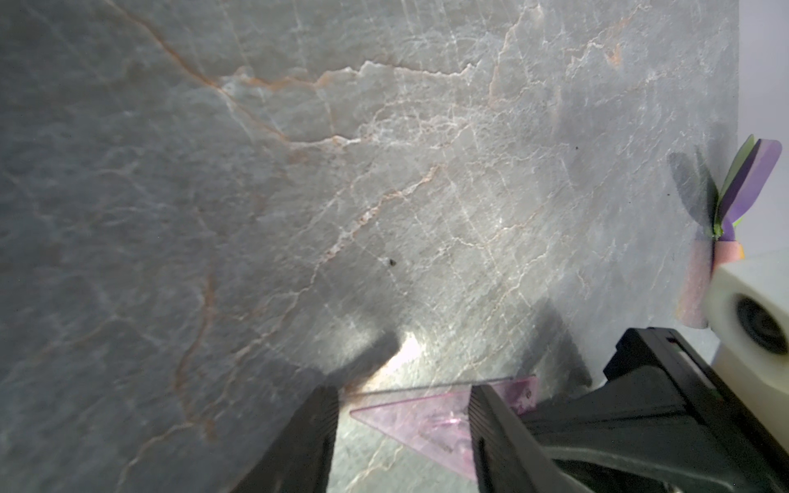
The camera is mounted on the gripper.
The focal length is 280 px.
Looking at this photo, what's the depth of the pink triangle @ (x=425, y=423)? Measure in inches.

Approximately 4.8 inches.

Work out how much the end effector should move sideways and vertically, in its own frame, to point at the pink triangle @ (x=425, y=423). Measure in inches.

It's 0.5 inches to the right and 1.3 inches down.

